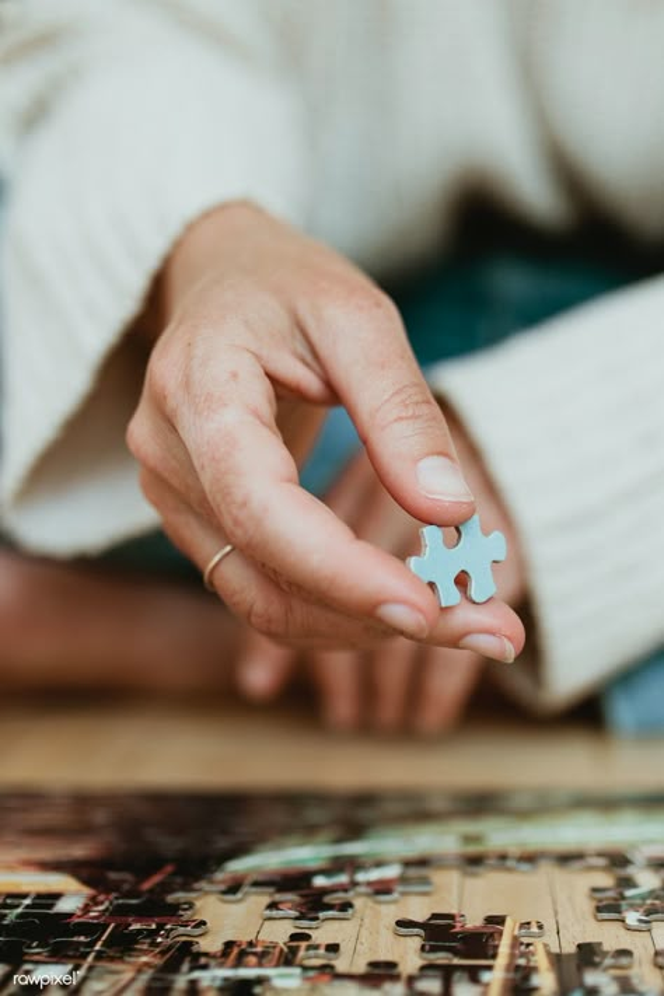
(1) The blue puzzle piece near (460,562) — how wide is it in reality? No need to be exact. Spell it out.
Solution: two centimetres
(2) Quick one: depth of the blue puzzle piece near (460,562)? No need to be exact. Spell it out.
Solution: thirty-seven centimetres
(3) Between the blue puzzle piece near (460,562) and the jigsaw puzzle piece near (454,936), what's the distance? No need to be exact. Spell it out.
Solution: nine centimetres
